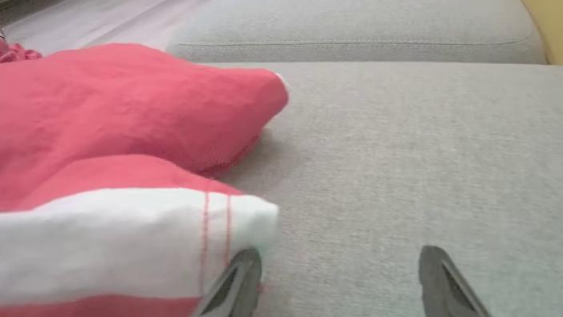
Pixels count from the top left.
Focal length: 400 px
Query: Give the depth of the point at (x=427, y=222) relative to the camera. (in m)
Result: 0.17 m.
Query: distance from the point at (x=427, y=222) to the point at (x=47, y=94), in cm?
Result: 18 cm.
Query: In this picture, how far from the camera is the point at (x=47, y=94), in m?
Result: 0.19 m.
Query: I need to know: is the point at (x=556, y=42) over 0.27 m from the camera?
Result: Yes.
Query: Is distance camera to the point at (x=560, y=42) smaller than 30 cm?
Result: No.
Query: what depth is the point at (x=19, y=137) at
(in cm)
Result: 17 cm.
